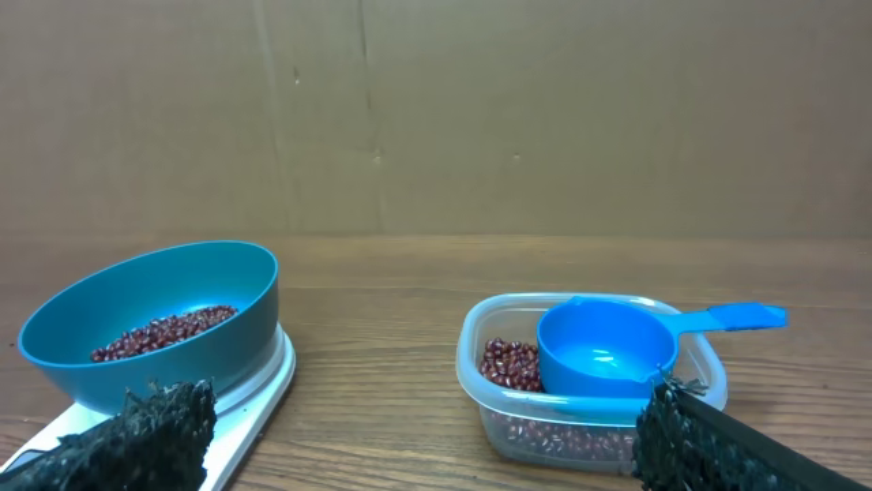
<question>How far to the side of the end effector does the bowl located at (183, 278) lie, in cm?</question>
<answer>Left: 22.9 centimetres.</answer>
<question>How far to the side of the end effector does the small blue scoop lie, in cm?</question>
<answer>Right: 12.9 centimetres.</answer>
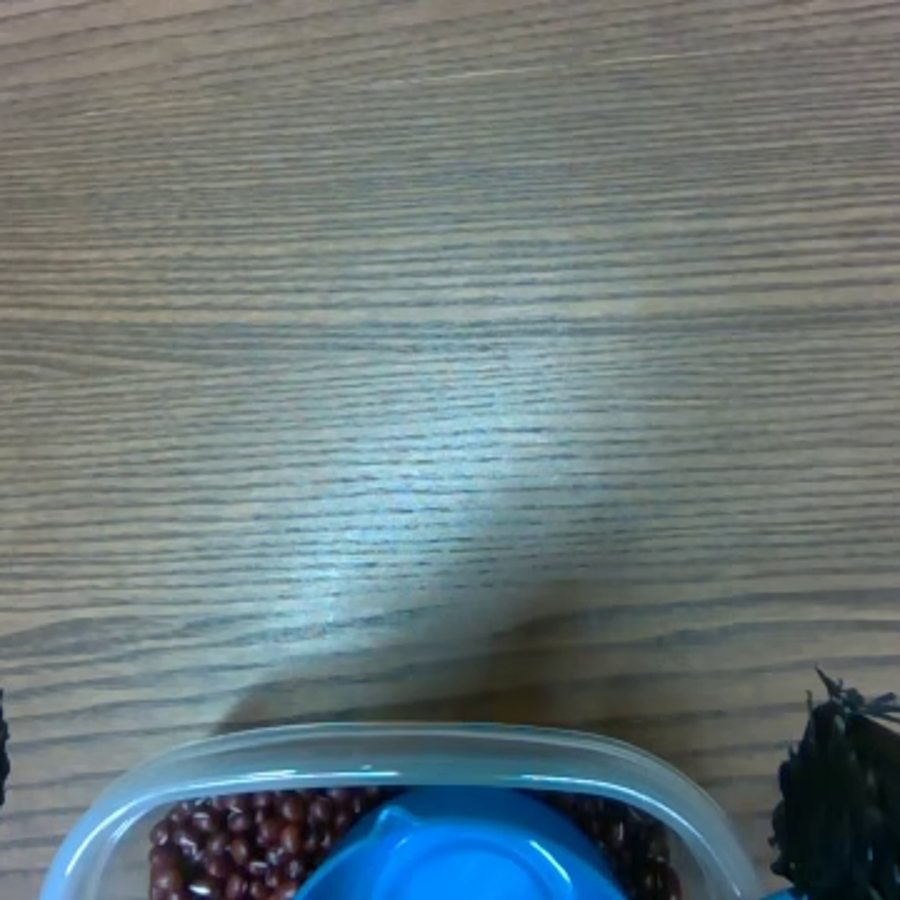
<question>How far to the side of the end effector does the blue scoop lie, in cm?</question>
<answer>Right: 1.0 centimetres.</answer>
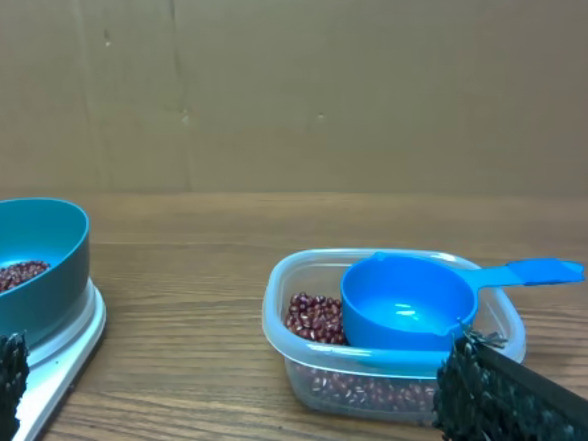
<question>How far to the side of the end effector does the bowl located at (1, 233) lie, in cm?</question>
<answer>Left: 22.4 centimetres.</answer>
